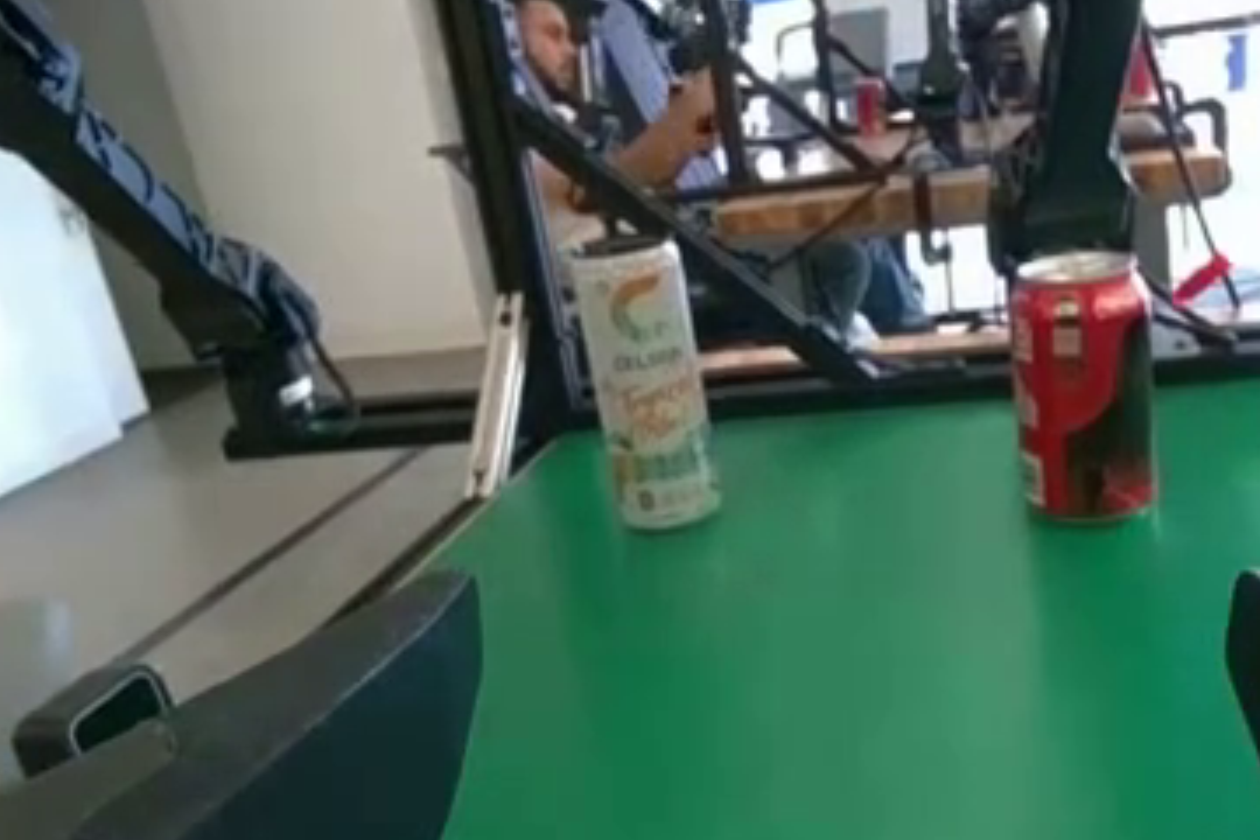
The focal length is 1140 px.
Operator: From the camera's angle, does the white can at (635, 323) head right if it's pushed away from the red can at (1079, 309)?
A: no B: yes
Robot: A
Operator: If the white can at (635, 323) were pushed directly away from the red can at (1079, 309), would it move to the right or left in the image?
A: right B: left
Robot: B
